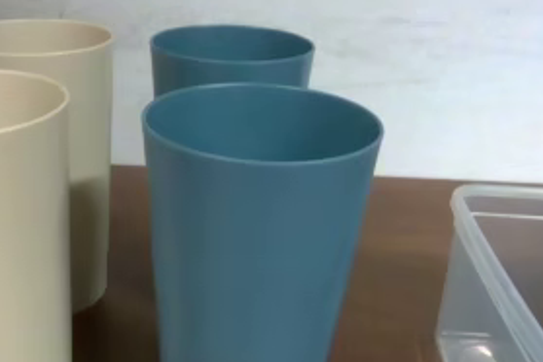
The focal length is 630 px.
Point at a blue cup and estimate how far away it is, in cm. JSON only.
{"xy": [265, 325], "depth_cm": 23.9}
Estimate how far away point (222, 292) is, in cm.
23.3
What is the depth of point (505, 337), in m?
0.27
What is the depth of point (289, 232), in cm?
21.4
